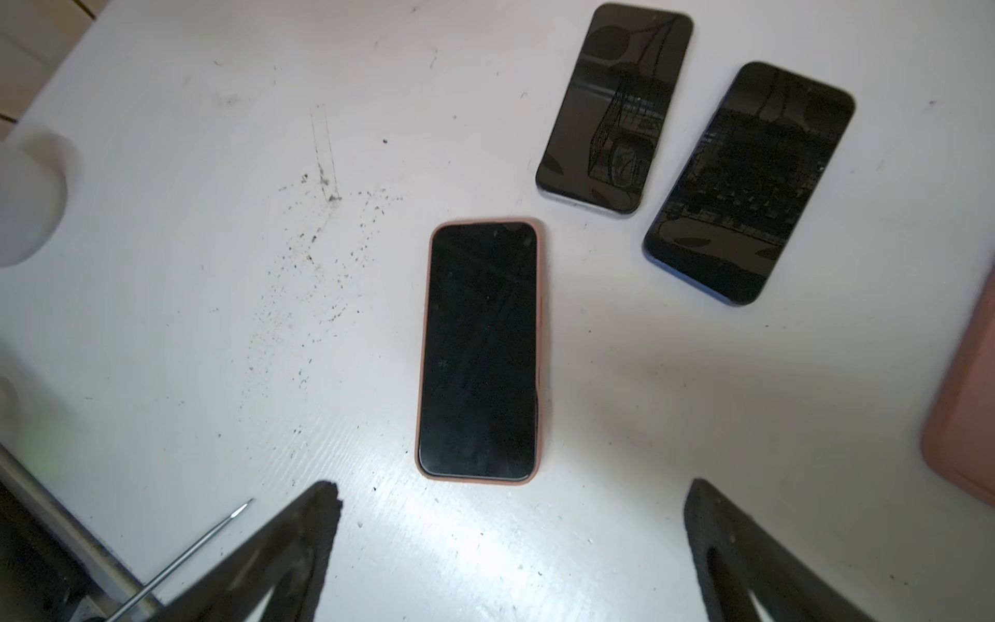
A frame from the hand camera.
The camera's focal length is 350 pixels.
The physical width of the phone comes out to 0.072 m.
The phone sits 0.215 m from the camera.
